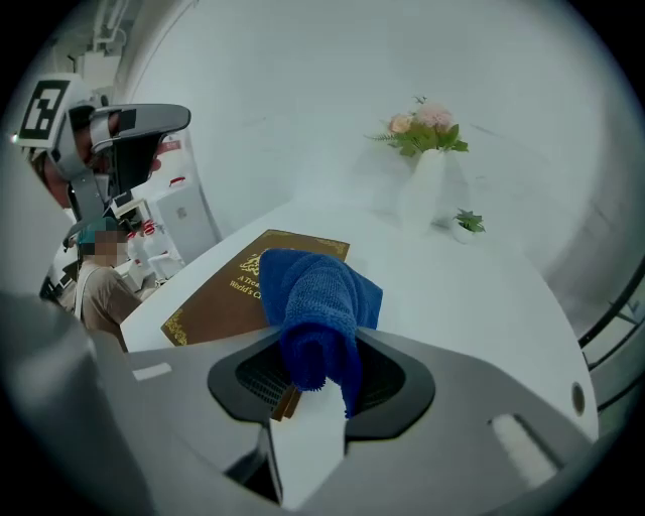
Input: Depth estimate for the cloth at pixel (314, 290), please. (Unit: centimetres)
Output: The cloth at pixel (314, 290) sits about 9.7 cm away.
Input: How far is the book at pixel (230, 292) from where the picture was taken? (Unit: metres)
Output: Roughly 0.156 m.
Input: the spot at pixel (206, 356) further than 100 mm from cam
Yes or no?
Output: no
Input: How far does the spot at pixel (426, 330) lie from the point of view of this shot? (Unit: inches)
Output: Somewhere near 6.6 in.
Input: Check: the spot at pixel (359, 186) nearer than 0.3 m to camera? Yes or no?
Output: no
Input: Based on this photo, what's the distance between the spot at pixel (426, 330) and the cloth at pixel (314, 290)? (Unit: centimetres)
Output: About 17.6 cm, straight-line.
